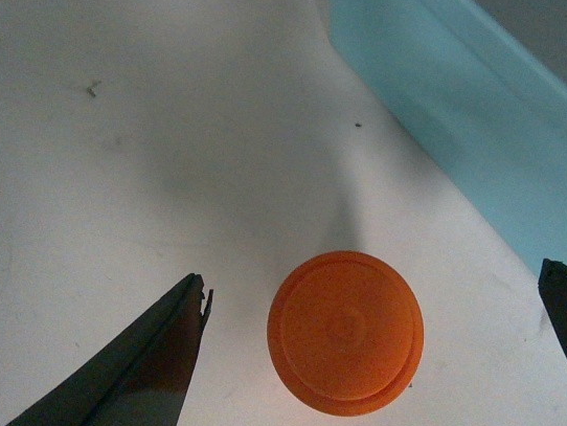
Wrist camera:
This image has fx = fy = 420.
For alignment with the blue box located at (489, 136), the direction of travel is right.
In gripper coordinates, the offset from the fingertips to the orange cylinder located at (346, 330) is 1 mm to the left, 24 mm down and 5 mm forward.
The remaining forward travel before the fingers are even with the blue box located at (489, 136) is 87 mm.
